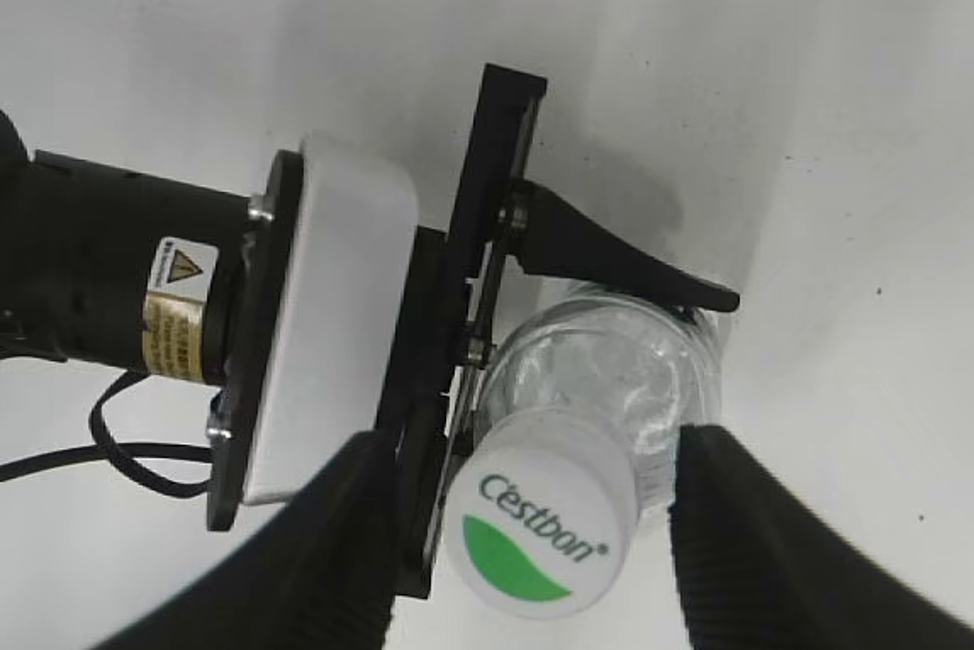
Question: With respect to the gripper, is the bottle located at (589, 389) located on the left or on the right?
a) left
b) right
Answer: b) right

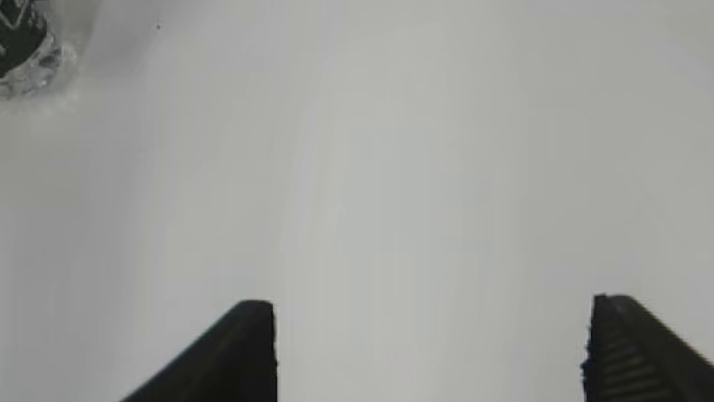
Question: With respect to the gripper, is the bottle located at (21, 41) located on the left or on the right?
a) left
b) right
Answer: a) left

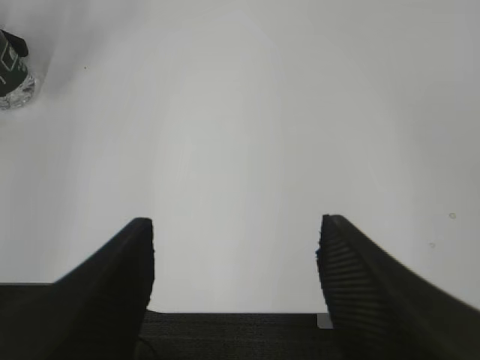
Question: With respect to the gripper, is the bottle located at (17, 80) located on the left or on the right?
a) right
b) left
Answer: b) left

